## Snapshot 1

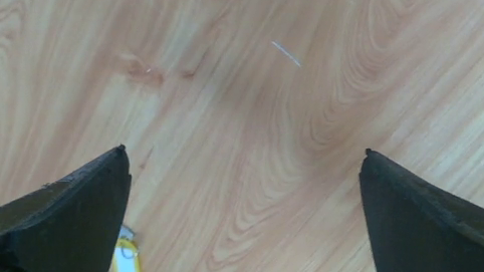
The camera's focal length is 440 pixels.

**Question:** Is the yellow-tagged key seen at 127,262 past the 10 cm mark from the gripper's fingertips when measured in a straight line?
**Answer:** yep

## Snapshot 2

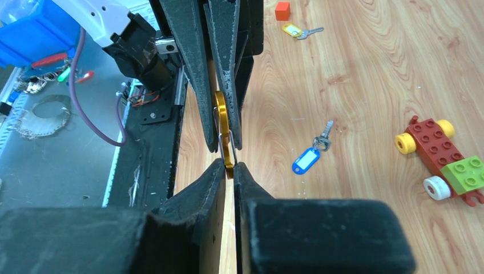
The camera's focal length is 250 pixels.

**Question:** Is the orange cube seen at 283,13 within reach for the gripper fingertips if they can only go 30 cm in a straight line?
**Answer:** nope

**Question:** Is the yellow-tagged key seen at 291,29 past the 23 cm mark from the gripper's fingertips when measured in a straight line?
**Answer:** yep

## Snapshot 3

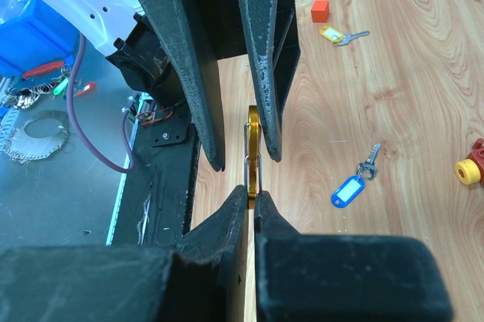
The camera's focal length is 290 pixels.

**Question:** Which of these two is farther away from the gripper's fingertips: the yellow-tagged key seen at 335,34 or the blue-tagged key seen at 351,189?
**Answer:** the yellow-tagged key

